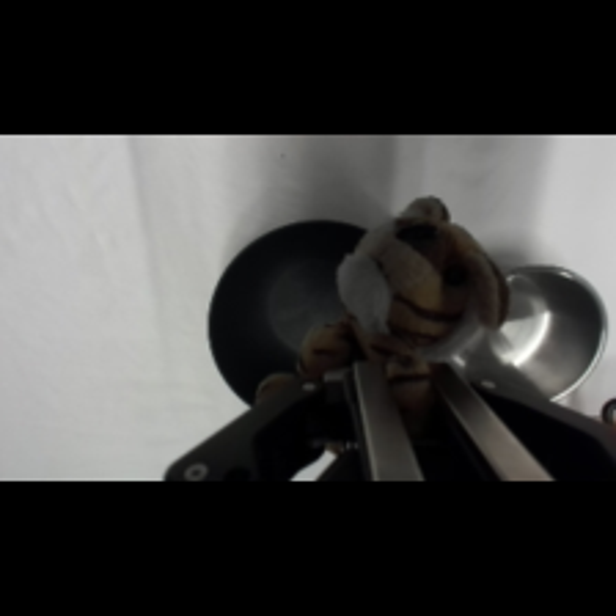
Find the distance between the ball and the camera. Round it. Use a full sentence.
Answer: I can't answer that: there isn't a ball in the photo.
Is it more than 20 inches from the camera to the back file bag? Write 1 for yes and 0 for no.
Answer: I don't see any back file bag in this image.
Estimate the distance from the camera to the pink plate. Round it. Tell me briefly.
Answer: I don't see a pink plate.
I'd like to know the distance between point (56, 279) and point (199, 389). Round it. Use a full sentence.
Answer: The actual distance between point (56, 279) and point (199, 389) is close to 7 inches.
Is a black bowl in the frame? Write 1 for yes and 0 for no.
Answer: 1
So how far away from us is point (295, 160) in this picture? Round it. Use a full sentence.
Answer: Relative to the camera, point (295, 160) sits at a depth of 11 inches.
